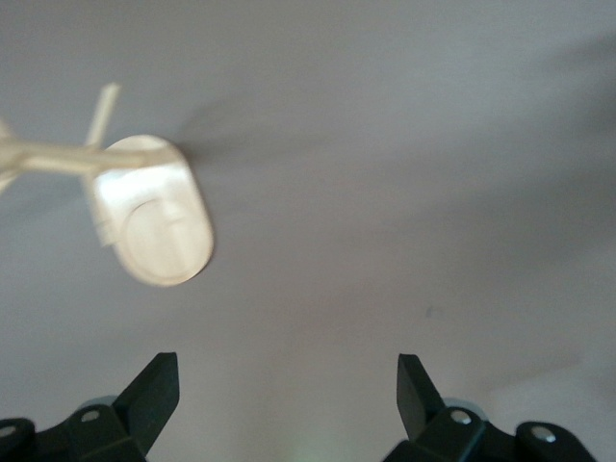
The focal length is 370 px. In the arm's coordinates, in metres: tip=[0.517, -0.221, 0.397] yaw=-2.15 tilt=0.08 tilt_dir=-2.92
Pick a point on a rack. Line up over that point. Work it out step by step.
Rack: at (153, 221)
Going straight down, the gripper lands at: (288, 238)
Gap right in the picture ~ -0.194 m
Gap up in the picture ~ 0.030 m
Picture right, in the arm's axes = (cos(yaw), sin(yaw)) = (cos(-2.15), sin(-2.15)) = (-0.547, -0.837)
Picture up, in the arm's axes = (-sin(yaw), cos(yaw)) = (0.837, -0.547)
Move = gap right * picture right + gap up * picture up = -0.194 * (-0.547, -0.837) + 0.030 * (0.837, -0.547) = (0.131, 0.146) m
Goal = tip + move = (0.517, -0.221) + (0.131, 0.146) = (0.648, -0.075) m
Length of the move = sqrt(0.131**2 + 0.146**2) = 0.196 m
Lined up before the move (within 0.02 m)? 0.196 >= 0.02, so no
